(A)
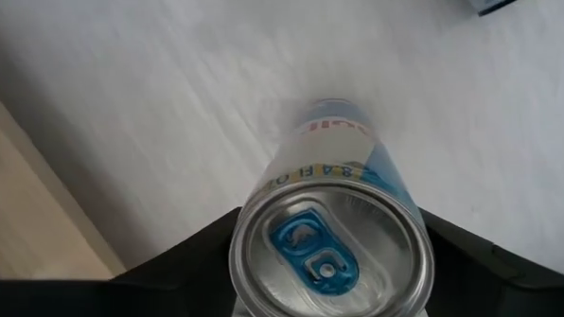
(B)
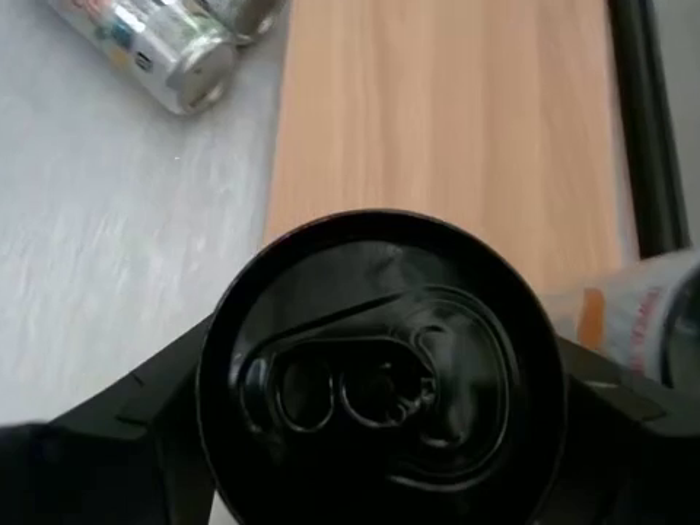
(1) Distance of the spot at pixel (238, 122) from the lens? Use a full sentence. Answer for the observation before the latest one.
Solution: The spot at pixel (238, 122) has a depth from the camera of 21.0 cm.
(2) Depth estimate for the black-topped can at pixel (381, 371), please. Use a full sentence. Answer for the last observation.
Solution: The range from the camera to the black-topped can at pixel (381, 371) is 7.6 cm.
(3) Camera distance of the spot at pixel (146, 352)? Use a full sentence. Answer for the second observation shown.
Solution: The depth of the spot at pixel (146, 352) is 25.6 cm.
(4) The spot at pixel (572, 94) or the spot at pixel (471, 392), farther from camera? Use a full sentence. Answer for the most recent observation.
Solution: Checking the spot at pixel (572, 94) against the spot at pixel (471, 392), the farther from the camera turns out to be the spot at pixel (572, 94).
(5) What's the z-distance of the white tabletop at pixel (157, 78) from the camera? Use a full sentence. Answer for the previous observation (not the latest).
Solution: From the look of it, the white tabletop at pixel (157, 78) is 21.0 cm from the camera.
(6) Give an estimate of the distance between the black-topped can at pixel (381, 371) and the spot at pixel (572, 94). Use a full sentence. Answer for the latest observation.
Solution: The distance separating the black-topped can at pixel (381, 371) and the spot at pixel (572, 94) is roughly 27.6 cm.
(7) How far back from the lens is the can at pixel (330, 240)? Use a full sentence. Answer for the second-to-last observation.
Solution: The can at pixel (330, 240) sits 7.3 cm from the camera.
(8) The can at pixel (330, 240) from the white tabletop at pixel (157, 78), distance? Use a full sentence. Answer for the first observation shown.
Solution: The can at pixel (330, 240) and the white tabletop at pixel (157, 78) sit about 18.3 cm from each other.
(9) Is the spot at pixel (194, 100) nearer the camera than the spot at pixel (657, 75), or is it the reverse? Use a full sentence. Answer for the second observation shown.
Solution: Checking the spot at pixel (194, 100) against the spot at pixel (657, 75), the one with less depth is the spot at pixel (194, 100).
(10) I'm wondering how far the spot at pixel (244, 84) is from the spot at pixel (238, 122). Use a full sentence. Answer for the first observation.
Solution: The 3D distance between the spot at pixel (238, 122) and the spot at pixel (244, 84) comes to 2.5 cm.
